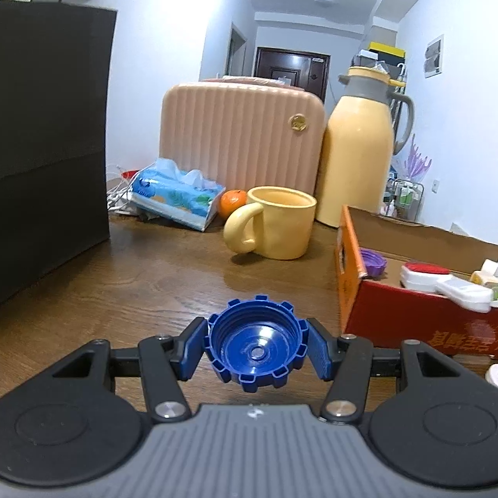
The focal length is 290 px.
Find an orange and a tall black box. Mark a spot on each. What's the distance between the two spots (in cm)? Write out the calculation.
Orange: pixel (233, 199), depth ≈ 47.0 cm
Tall black box: pixel (46, 224), depth ≈ 27.1 cm
Difference across the image ≈ 21.0 cm
Depth difference = 47.0 − 27.1 = 19.9 cm
Straight-line distance = √(difference across the image² + depth difference²) = √(21.0² + 19.9²) = 28.9 cm
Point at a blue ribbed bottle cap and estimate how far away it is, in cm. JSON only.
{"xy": [257, 340], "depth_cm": 15.0}
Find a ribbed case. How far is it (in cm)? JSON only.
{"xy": [228, 130], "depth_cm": 48.5}
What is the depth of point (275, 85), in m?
0.502
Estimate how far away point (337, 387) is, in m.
0.070
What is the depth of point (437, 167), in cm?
168.0
